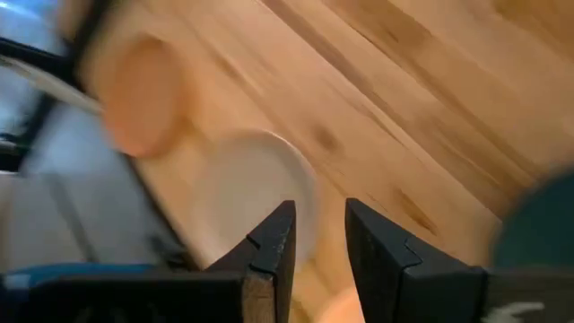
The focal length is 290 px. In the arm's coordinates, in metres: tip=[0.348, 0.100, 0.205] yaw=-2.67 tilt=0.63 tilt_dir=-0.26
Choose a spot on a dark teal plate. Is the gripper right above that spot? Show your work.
Dark teal plate: pixel (538, 223)
Going straight down, the gripper lands at: (404, 189)
Offset right in the picture ≈ 0.110 m
Offset up in the picture ≈ -0.027 m
Picture right, in the arm's axes = (cos(yaw), sin(yaw)) = (cos(-2.67), sin(-2.67)) = (-0.891, -0.454)
Picture up, in the arm's axes = (-sin(yaw), cos(yaw)) = (0.454, -0.891)
Move = offset right * picture right + offset up * picture up = 0.110 * (-0.891, -0.454) + (-0.027) * (0.454, -0.891) = (-0.110, -0.026) m
Goal = tip + move = (0.348, 0.100) + (-0.110, -0.026) = (0.238, 0.074) m
Length of the move = sqrt((-0.110)^2 + (-0.026)^2) = 0.113 m
Lined up (within 0.02 m)? 0.113 >= 0.02, so no
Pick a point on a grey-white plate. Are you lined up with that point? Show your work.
Grey-white plate: pixel (256, 194)
Going straight down, the gripper lands at: (404, 189)
Offset right in the picture ≈ -0.180 m
Offset up in the picture ≈ -0.009 m
Picture right, in the arm's axes = (cos(yaw), sin(yaw)) = (cos(-2.67), sin(-2.67)) = (-0.891, -0.454)
Picture up, in the arm's axes = (-sin(yaw), cos(yaw)) = (0.454, -0.891)
Move = offset right * picture right + offset up * picture up = -0.180 * (-0.891, -0.454) + (-0.009) * (0.454, -0.891) = (0.156, 0.090) m
Goal = tip + move = (0.348, 0.100) + (0.156, 0.090) = (0.504, 0.190) m
Length of the move = sqrt(0.156^2 + 0.090^2) = 0.180 m
Lined up (within 0.02 m)? 0.180 >= 0.02, so no
